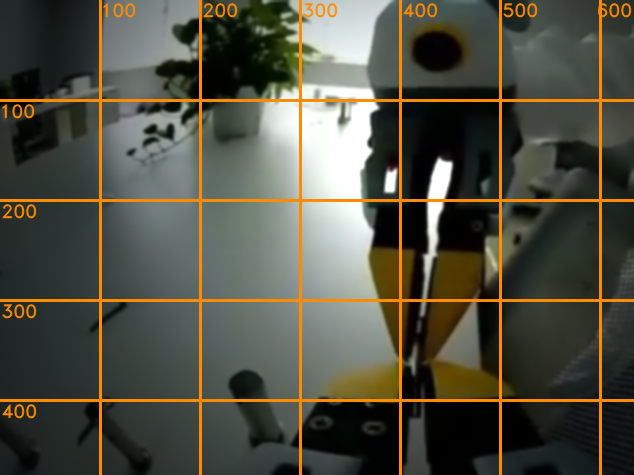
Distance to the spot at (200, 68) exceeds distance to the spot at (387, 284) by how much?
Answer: 58.0cm.
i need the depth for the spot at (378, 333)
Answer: 29.1cm.
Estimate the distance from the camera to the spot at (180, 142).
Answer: 81.5cm.
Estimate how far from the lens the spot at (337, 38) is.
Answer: 223.4cm.
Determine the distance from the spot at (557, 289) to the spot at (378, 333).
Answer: 16.0cm.
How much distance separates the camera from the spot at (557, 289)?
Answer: 24.3cm.
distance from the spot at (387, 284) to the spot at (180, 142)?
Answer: 80.8cm.
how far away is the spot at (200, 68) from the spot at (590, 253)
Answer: 82.1cm.
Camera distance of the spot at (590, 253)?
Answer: 21.3cm.
